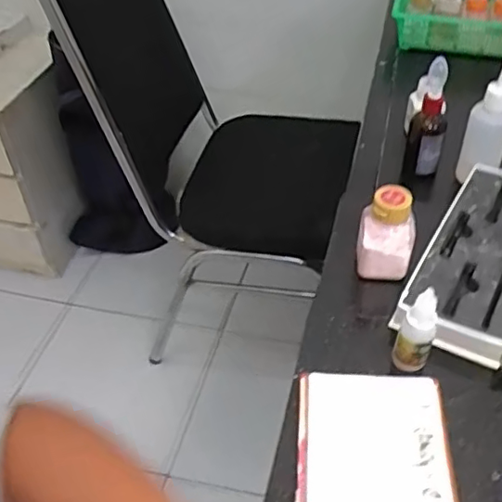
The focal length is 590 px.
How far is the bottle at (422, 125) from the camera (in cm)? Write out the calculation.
Edge pixels: (434, 58), (427, 179)
Real size: about 14.1 cm
Apparent size = sqrt((434 - 427)^2 + (179 - 58)^2) = 121 px
Depth = focal length * real size / apparent size = 590 * 14.1 / 121 = 68.8 cm
